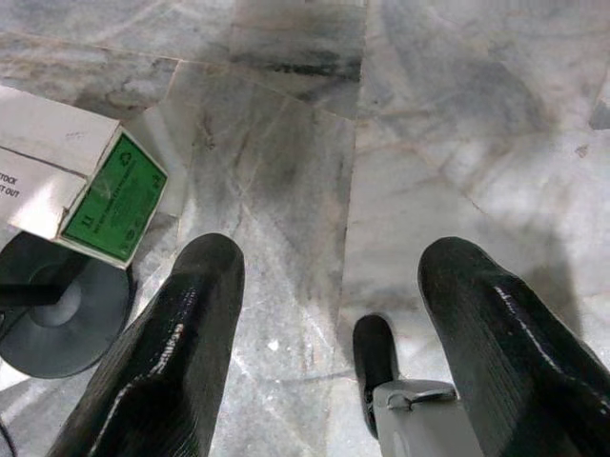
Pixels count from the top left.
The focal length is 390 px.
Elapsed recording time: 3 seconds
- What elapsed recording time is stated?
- The stated elapsed recording time is 3 seconds.
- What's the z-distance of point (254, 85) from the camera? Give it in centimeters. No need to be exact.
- 78 cm
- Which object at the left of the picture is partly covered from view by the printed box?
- A round, dark disc-shaped object is partly covered from view by the box.
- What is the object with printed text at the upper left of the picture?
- A white and green box
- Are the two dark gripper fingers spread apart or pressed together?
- The two gripper fingers are spread apart.
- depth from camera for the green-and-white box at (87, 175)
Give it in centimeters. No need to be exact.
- 58 cm
